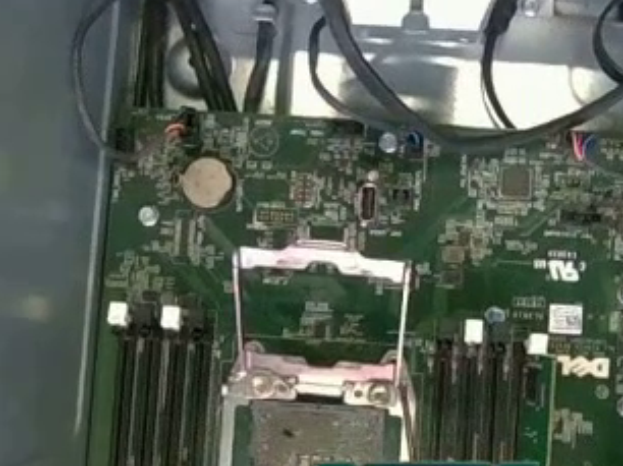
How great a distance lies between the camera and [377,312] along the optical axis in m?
0.319

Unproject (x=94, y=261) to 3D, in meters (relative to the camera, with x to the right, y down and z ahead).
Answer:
(-0.085, 0.012, 0.326)

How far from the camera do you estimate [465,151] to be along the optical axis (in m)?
0.310

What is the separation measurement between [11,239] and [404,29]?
5.41 inches

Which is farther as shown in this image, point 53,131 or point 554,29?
point 554,29

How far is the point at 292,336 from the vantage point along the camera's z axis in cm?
32.1

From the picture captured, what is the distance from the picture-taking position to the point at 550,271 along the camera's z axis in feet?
1.027

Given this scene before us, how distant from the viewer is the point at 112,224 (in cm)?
33.4

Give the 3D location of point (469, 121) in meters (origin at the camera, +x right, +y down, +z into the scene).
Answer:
(0.066, -0.047, 0.336)

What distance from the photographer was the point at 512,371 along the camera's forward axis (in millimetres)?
303

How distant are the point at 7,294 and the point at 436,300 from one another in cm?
15.5

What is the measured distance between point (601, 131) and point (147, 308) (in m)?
0.195

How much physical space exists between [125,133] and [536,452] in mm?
203

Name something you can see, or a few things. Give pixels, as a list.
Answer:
- dark-framed cpu cover (320, 259)

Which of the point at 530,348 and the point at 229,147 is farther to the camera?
the point at 229,147

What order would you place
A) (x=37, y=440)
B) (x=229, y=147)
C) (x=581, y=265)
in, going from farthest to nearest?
(x=229, y=147) > (x=581, y=265) > (x=37, y=440)

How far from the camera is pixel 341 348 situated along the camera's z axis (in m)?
0.319

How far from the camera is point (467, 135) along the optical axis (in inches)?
12.78
